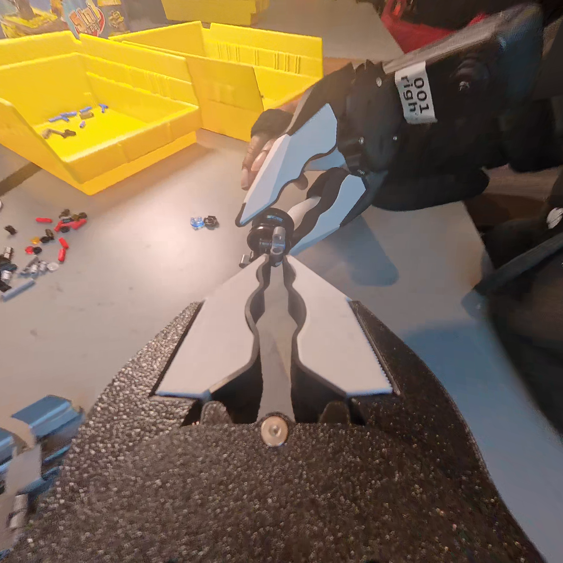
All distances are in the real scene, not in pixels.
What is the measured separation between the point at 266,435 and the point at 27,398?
0.703 ft

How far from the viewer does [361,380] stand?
2.64 inches

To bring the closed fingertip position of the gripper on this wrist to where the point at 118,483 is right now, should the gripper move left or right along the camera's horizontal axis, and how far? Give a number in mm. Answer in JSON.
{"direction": "left", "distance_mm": 31}

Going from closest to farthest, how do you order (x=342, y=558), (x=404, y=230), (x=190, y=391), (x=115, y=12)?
(x=342, y=558)
(x=190, y=391)
(x=404, y=230)
(x=115, y=12)

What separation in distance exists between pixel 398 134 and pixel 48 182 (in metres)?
0.43

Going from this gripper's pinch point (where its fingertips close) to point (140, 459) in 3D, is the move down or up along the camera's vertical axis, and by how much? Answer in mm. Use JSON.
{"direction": "down", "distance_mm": 50}

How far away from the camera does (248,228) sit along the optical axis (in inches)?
10.70

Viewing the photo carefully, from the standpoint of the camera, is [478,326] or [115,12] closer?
[478,326]

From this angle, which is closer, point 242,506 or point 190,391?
point 242,506

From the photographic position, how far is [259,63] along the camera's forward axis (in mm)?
475

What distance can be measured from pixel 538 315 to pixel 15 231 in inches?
19.08

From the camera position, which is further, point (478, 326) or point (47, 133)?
point (47, 133)

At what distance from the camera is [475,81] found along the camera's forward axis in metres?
0.13

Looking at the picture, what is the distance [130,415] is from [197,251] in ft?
0.69

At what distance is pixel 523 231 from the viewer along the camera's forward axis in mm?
223

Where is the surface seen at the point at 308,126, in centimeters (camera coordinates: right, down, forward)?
(1.8, -10.2, 15.5)

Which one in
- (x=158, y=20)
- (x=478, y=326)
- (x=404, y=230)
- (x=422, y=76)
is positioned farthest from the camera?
(x=158, y=20)

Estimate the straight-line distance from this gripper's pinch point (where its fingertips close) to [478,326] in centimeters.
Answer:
18.2

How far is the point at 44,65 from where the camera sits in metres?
0.39

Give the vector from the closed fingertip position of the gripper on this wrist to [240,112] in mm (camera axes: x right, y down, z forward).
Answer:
(-62, -242, 206)

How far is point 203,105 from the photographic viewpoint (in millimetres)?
381

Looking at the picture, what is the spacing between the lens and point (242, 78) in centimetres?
31.6

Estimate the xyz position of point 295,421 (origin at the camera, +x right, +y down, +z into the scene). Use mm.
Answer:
(9, 94, 160)

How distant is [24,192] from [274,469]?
445 millimetres

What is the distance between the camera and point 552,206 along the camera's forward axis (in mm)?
189

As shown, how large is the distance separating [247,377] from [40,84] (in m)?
0.62

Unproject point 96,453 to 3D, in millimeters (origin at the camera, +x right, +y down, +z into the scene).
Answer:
(-40, 37, 51)
